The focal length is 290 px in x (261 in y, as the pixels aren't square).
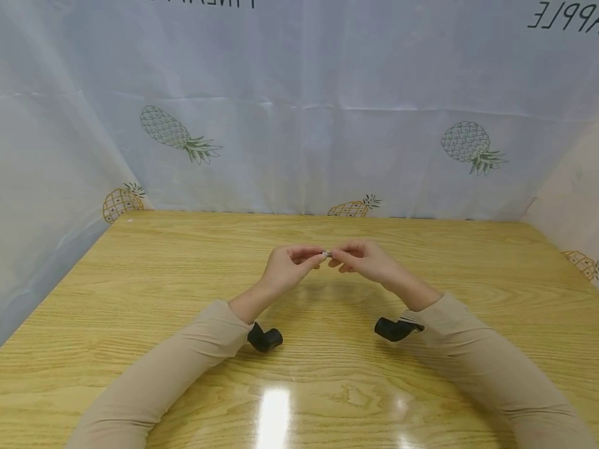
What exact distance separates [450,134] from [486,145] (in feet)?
0.259

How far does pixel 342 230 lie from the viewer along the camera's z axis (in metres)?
0.673

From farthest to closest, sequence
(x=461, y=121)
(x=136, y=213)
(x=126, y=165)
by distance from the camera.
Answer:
1. (x=136, y=213)
2. (x=126, y=165)
3. (x=461, y=121)

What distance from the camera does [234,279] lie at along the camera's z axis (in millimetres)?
544

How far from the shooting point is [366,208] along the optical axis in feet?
2.245

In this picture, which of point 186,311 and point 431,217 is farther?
point 431,217

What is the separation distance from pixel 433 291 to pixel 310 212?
0.396m

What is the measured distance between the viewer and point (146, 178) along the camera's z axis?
0.660 metres

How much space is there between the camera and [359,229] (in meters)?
0.678

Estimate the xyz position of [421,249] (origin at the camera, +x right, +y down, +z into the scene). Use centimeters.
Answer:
(26.5, 6.1, 61.2)

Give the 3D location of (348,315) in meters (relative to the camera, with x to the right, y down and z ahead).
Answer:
(0.083, 0.171, 0.483)

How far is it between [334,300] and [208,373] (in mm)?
228

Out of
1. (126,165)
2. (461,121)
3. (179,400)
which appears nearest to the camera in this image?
(179,400)

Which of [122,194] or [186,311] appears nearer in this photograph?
[186,311]

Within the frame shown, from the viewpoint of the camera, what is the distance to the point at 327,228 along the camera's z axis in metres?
0.671

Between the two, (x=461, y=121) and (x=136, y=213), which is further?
(x=136, y=213)

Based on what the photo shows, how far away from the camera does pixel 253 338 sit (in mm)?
391

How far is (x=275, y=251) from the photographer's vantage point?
437mm

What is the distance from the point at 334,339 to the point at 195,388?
0.673ft

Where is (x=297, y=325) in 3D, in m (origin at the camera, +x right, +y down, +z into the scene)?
(-0.003, 0.182, 0.464)

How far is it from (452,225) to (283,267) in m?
0.488

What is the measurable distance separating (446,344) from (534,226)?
1.791 ft

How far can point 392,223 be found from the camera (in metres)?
0.689
